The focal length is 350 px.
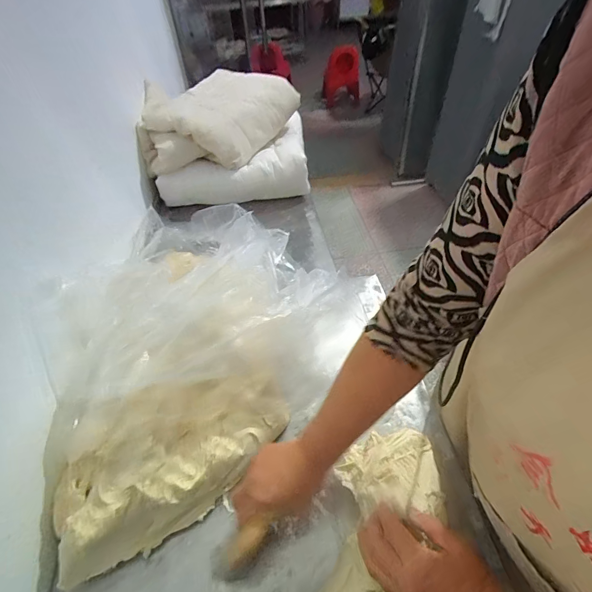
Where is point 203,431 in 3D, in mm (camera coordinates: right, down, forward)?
(-138, 203, 518)

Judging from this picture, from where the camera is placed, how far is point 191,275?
660mm

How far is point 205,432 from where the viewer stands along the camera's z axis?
518 millimetres

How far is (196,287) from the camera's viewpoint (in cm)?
60.6

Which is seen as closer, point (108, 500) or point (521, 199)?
point (521, 199)

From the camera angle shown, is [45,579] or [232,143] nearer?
[45,579]

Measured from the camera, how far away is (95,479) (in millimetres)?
452

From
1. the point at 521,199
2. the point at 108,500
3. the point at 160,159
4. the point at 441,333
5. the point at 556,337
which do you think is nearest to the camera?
the point at 556,337

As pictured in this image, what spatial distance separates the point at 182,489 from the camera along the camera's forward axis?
1.548 ft

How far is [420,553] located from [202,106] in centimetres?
112.9

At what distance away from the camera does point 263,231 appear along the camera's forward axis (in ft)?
3.050

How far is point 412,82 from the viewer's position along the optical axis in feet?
7.308

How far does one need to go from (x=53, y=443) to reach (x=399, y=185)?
246.9 cm

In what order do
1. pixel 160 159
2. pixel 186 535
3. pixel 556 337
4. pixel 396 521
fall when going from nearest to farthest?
1. pixel 556 337
2. pixel 396 521
3. pixel 186 535
4. pixel 160 159

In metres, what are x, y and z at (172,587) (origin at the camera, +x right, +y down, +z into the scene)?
(-0.163, 0.384, 0.455)

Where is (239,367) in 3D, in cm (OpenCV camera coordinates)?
(-8.6, 10.9, 53.0)

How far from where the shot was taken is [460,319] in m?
0.325

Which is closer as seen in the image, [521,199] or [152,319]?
[521,199]

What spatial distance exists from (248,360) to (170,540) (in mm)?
271

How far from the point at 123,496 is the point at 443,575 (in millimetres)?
384

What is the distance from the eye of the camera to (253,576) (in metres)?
0.464

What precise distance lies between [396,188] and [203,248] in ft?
6.301

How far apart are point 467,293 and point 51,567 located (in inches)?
24.47
